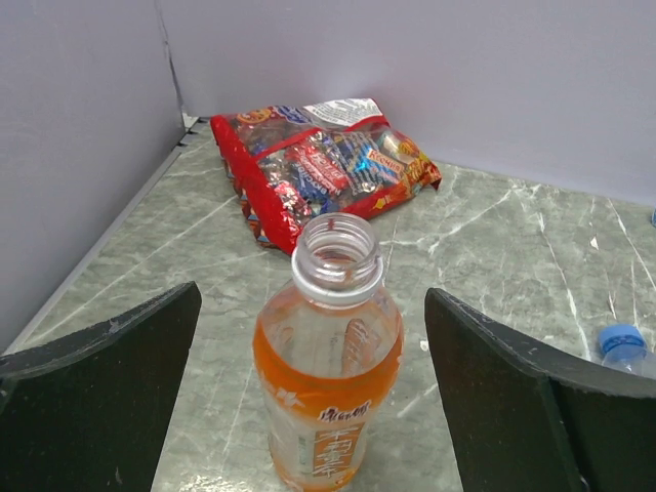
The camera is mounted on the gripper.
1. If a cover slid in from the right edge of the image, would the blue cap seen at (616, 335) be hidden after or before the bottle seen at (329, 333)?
before
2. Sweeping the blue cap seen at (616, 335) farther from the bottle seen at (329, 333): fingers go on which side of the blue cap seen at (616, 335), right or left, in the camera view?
left
